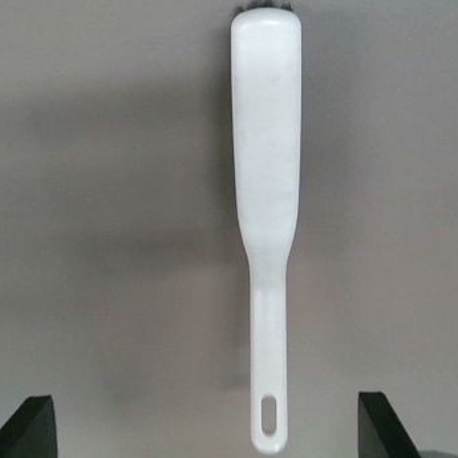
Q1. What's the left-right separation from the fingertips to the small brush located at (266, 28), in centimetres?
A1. right by 2.5 cm

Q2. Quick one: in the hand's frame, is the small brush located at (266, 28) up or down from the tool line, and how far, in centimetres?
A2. up by 14.5 cm

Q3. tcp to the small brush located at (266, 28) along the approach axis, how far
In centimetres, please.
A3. 12.4 cm

